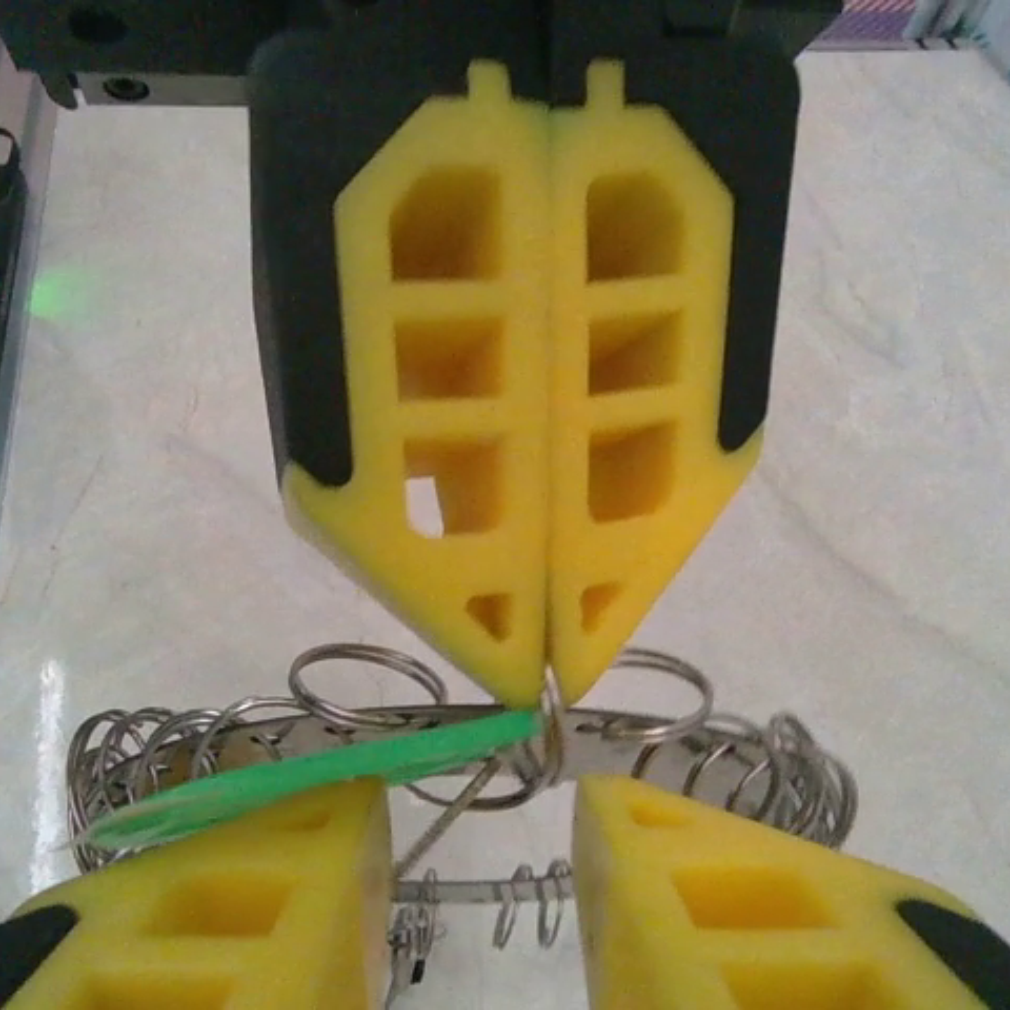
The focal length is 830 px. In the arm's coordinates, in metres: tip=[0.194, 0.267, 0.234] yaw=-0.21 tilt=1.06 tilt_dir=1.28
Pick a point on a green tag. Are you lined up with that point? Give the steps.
Green tag: at (299, 775)
Going straight down, the gripper lands at: (391, 981)
Error right in the picture: about -0.020 m
Error up in the picture: about 0.001 m
Picture right, in the arm's axes = (cos(yaw), sin(yaw)) = (cos(-0.21), sin(-0.21)) = (0.978, -0.208)
Picture up, in the arm's axes = (-sin(yaw), cos(yaw)) = (0.208, 0.978)
Move = error right * picture right + error up * picture up = -0.020 * (0.978, -0.208) + 0.001 * (0.208, 0.978) = (-0.019, 0.005) m
Goal = tip + move = (0.194, 0.267) + (-0.019, 0.005) = (0.175, 0.272) m
Length of the move = sqrt((-0.019)^2 + 0.005^2) = 0.01965 m
Lined up (within 0.02 m)? 0.01965 < 0.02, so yes
